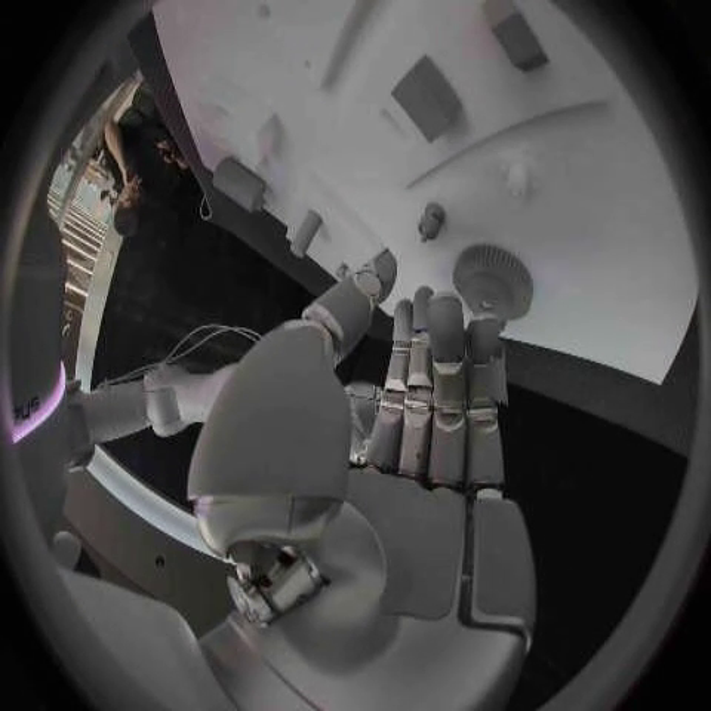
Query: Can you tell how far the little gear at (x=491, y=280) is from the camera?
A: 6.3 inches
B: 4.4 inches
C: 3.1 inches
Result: B
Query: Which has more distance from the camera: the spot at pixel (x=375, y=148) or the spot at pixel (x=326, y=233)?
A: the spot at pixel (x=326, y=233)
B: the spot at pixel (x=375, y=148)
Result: A
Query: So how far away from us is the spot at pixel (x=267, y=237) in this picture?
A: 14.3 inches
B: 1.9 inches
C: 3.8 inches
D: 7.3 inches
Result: A
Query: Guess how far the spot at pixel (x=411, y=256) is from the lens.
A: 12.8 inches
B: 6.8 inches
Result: B
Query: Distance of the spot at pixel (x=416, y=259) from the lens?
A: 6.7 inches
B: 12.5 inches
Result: A
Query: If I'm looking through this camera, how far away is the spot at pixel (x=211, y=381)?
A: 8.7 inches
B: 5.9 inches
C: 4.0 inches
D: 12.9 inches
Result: D
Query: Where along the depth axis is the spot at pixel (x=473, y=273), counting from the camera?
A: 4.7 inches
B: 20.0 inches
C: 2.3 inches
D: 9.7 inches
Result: A
